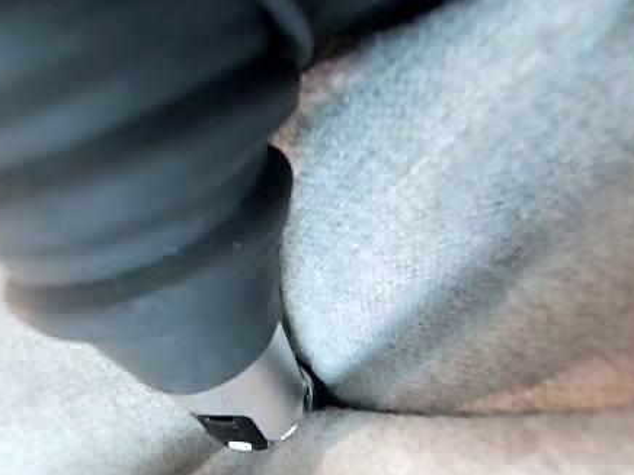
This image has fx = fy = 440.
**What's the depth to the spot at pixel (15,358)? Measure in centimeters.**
Roughly 9.3 centimeters from the viewpoint.

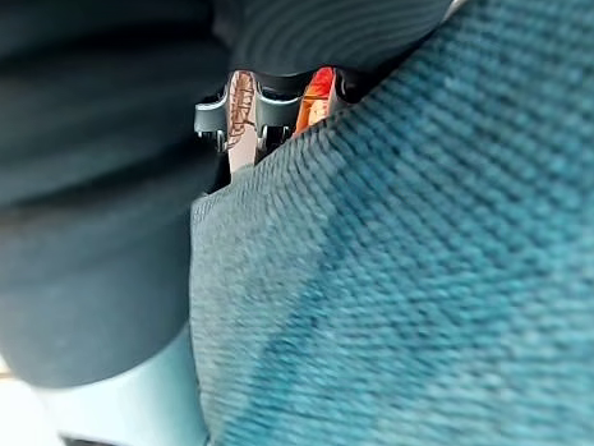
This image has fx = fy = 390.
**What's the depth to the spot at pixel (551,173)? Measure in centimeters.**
Roughly 7.1 centimeters from the viewpoint.

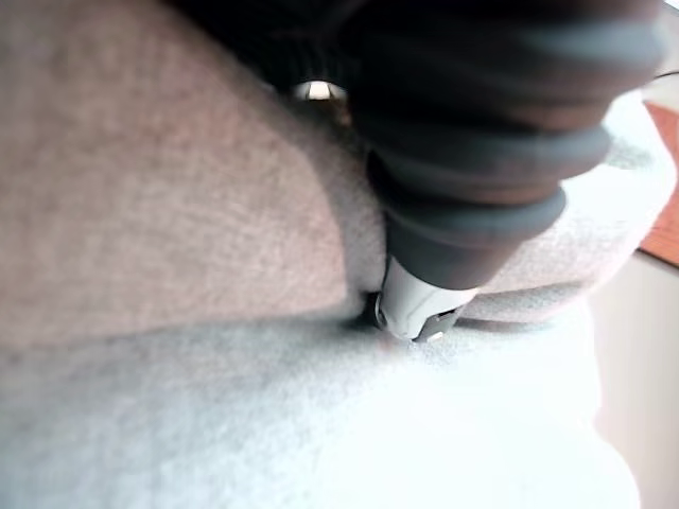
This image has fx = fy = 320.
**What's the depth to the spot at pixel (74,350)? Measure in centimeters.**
Roughly 7.0 centimeters from the viewpoint.

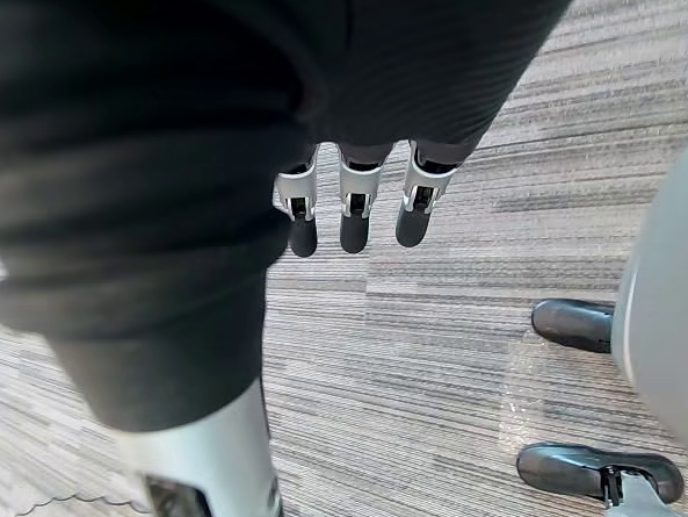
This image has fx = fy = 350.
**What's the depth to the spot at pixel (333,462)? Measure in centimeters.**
Roughly 68.7 centimeters from the viewpoint.

